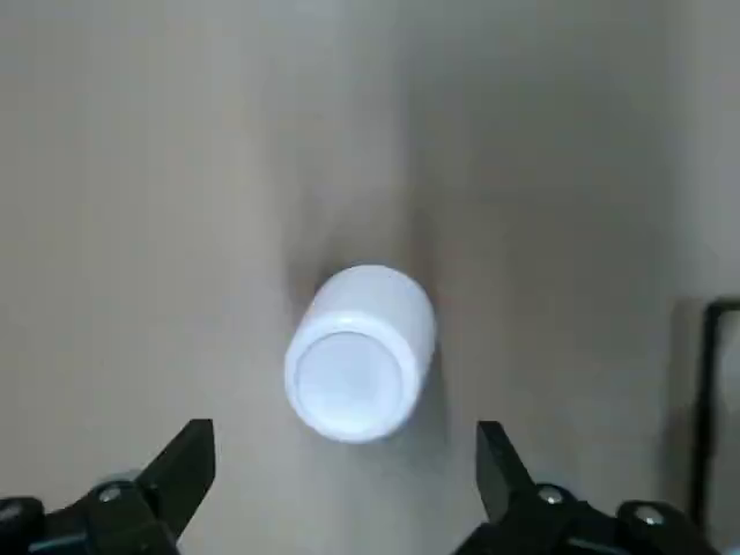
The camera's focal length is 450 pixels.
The white cup at (359, 357) has a depth from the camera of 7 inches.
